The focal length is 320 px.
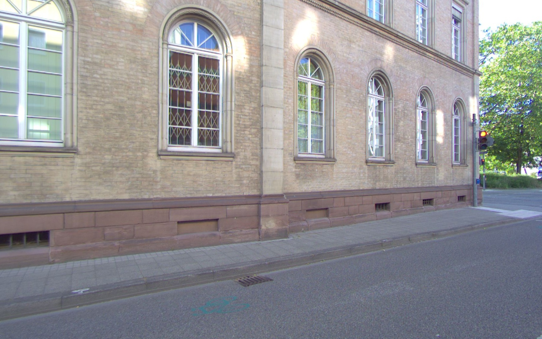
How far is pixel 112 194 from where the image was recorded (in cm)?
550

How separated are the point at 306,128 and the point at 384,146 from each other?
359cm

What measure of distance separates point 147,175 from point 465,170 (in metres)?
14.1

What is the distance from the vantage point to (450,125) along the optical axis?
14120 millimetres

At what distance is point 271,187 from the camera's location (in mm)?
7038

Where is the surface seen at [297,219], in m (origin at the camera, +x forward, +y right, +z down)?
(7.90, 0.66, 1.19)

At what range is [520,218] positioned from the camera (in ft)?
36.3

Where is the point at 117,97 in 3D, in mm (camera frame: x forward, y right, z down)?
(5538, -2743, -1236)

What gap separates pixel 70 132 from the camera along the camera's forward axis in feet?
16.9

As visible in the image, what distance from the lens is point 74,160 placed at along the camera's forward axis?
522cm

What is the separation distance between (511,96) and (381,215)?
101ft

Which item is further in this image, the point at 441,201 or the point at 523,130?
the point at 523,130

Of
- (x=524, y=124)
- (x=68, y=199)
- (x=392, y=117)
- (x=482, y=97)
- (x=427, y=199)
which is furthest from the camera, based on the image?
(x=524, y=124)

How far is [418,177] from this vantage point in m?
11.9

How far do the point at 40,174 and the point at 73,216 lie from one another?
818mm

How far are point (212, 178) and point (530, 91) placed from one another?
33.6 metres

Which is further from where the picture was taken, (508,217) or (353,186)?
(508,217)

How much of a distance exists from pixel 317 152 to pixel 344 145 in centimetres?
99

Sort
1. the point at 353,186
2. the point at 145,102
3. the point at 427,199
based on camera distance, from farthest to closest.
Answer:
the point at 427,199, the point at 353,186, the point at 145,102

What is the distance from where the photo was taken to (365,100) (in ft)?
33.2

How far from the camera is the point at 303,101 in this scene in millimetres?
8615

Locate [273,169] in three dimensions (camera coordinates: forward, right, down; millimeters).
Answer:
(7026, 55, -5)
